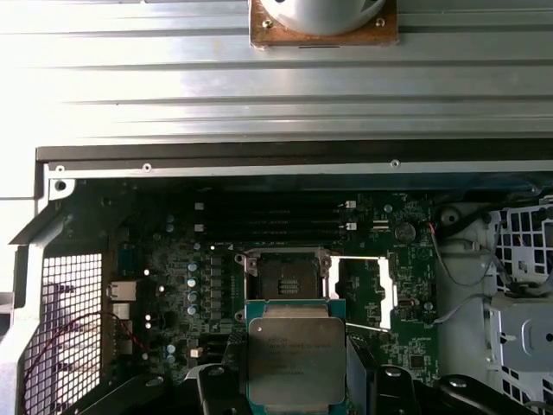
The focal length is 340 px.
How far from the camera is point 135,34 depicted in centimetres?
37.0

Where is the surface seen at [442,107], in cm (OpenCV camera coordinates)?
(17.5, -11.0, 35.8)

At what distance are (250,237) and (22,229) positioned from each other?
18.4 cm

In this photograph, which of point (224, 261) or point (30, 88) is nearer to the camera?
point (224, 261)

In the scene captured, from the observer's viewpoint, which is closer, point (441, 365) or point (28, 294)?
point (28, 294)

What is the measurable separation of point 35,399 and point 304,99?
0.335 m

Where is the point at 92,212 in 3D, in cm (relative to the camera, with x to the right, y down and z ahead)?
(-13.2, 0.0, 24.2)

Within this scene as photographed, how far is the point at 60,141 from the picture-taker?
0.360 metres

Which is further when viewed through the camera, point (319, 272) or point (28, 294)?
point (319, 272)

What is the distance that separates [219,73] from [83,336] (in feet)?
0.925

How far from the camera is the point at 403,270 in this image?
0.329 meters

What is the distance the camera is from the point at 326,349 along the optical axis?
143mm

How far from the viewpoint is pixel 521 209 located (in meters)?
0.297

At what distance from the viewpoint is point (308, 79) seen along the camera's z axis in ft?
1.191

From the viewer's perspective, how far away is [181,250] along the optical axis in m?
0.334

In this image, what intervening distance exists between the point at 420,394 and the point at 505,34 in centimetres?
41.2

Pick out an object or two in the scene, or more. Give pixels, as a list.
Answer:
- cpu cover (386, 295)

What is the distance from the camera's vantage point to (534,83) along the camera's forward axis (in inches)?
14.11
